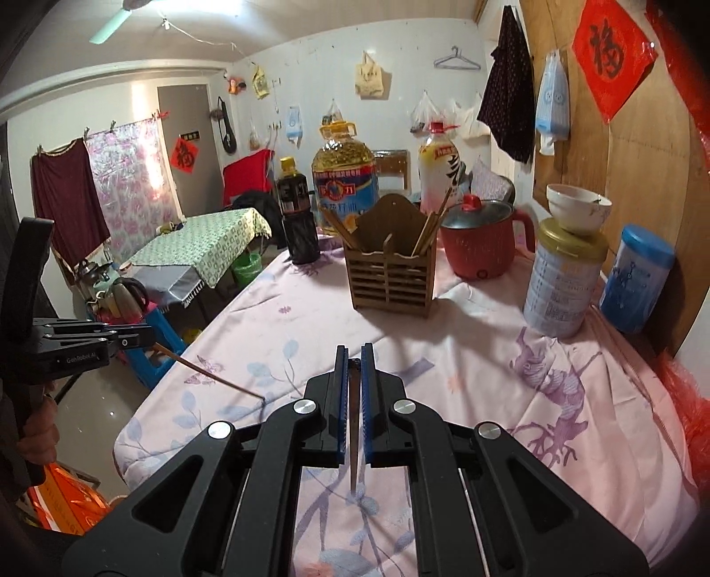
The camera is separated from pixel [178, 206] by 2.3 m.
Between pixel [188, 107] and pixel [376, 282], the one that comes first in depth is pixel [376, 282].
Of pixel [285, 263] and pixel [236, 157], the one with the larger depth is pixel [236, 157].
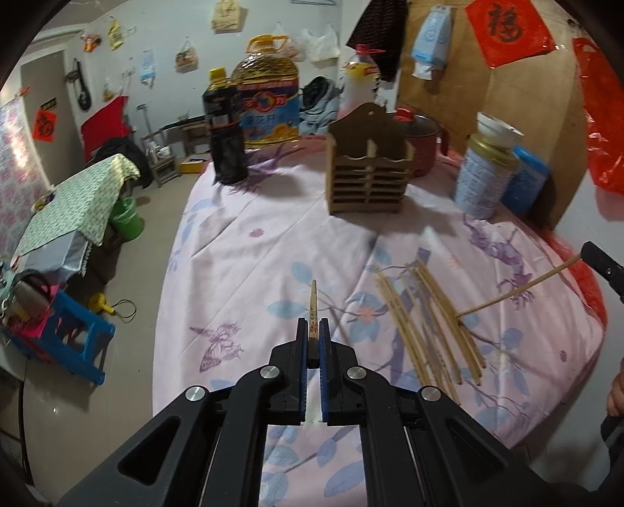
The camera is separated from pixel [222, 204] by 0.4 m.
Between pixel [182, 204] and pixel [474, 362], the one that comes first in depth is pixel [474, 362].
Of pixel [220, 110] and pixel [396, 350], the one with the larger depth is pixel [220, 110].
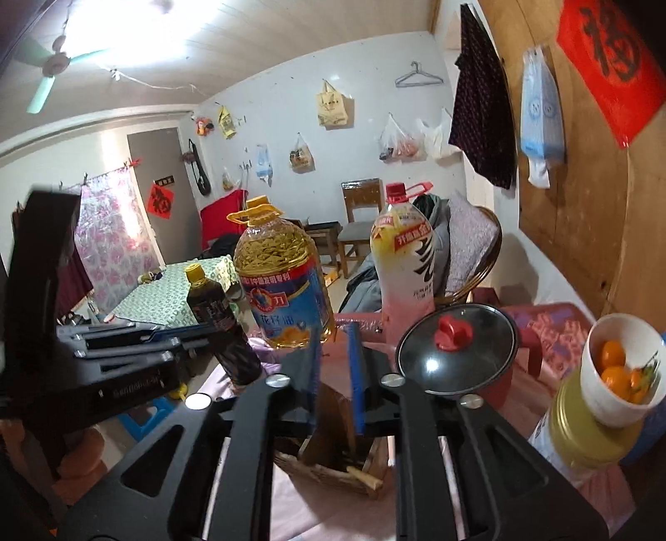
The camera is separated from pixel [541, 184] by 0.5 m.
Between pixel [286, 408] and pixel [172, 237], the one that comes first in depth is pixel [286, 408].
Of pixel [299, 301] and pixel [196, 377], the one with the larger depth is pixel [196, 377].
